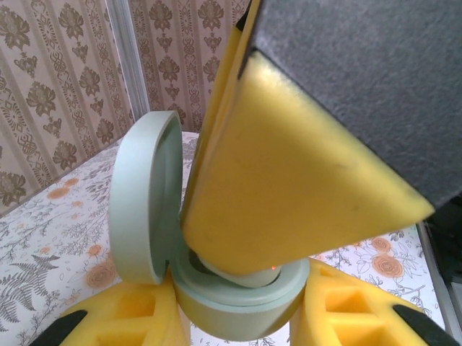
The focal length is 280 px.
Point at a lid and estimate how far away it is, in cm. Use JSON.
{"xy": [145, 197], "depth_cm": 5.4}
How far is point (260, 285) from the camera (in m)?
0.067
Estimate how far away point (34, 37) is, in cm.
56.4
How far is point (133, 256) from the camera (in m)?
0.057
